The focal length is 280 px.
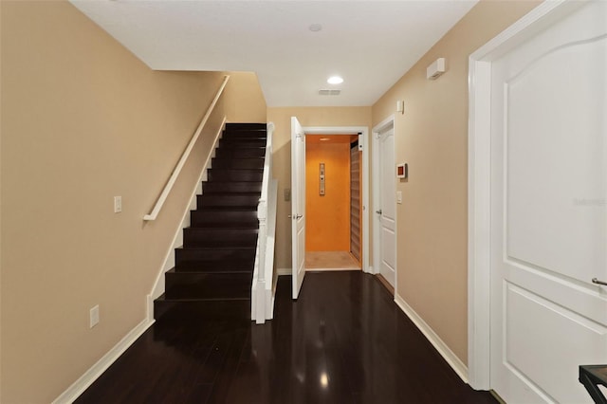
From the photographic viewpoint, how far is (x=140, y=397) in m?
1.68

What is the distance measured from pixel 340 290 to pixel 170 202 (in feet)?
7.17

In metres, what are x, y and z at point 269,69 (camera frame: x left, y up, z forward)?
(0.31, 1.23, 2.64)

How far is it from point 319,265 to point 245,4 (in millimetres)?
3771

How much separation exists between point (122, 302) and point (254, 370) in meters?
1.16

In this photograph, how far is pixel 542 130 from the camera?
135 cm

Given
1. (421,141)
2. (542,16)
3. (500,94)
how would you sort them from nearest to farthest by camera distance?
(542,16)
(500,94)
(421,141)

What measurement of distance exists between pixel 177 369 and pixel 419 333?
6.24ft

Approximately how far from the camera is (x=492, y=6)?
155 centimetres

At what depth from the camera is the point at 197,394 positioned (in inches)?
66.6

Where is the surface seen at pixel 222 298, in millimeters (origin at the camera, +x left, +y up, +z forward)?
(769, -912, 2691)

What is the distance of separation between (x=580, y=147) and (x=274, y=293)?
2894 millimetres

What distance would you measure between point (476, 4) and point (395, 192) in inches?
70.5

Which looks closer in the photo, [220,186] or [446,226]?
[446,226]

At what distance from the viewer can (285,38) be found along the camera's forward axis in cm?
204

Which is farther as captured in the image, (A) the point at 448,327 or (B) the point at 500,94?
(A) the point at 448,327

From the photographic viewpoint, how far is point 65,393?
64.5 inches

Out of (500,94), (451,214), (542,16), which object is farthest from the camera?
(451,214)

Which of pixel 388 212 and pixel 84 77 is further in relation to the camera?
pixel 388 212

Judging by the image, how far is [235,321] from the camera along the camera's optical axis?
8.63 ft

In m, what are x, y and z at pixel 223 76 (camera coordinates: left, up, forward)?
(1.39, 2.18, 4.93)

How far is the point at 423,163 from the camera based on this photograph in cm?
243

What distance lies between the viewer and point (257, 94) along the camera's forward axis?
5.64m
